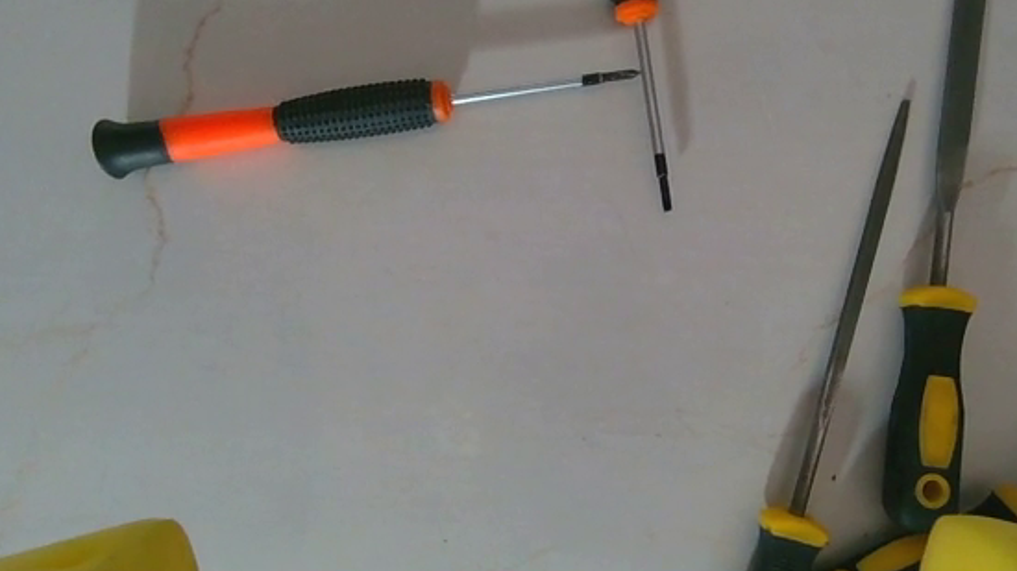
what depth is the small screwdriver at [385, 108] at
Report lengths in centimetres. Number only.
18.7
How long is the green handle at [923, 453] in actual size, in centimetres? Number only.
6.0
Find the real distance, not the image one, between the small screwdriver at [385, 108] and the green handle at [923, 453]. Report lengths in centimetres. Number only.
15.9
